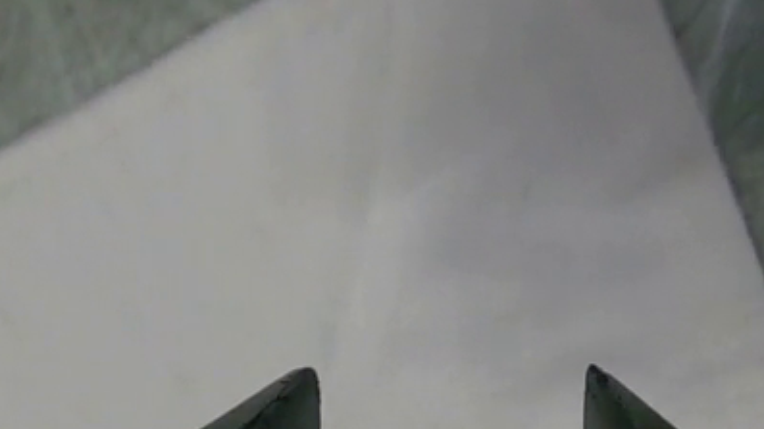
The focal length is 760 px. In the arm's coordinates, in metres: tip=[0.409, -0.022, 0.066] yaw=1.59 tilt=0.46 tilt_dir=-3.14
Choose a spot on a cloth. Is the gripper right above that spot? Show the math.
Cloth: at (424, 224)
Going straight down, the gripper lands at: (456, 285)
Offset right in the image ≈ -0.008 m
Offset up in the image ≈ 0.017 m
Image right, in the arm's axes = (cos(yaw), sin(yaw)) = (cos(1.59), sin(1.59)) = (-0.019, 1.000)
Image up, in the arm's axes = (-sin(yaw), cos(yaw)) = (-1.000, -0.019)
Move = offset right * image right + offset up * image up = -0.008 * (-0.019, 1.000) + 0.017 * (-1.000, -0.019) = (-0.017, -0.008) m
Target = tip + move = (0.409, -0.022) + (-0.017, -0.008) = (0.392, -0.030) m
Length of the move = sqrt((-0.017)^2 + (-0.008)^2) = 0.019 m
Lined up (within 0.02 m)? 0.019 < 0.02, so yes
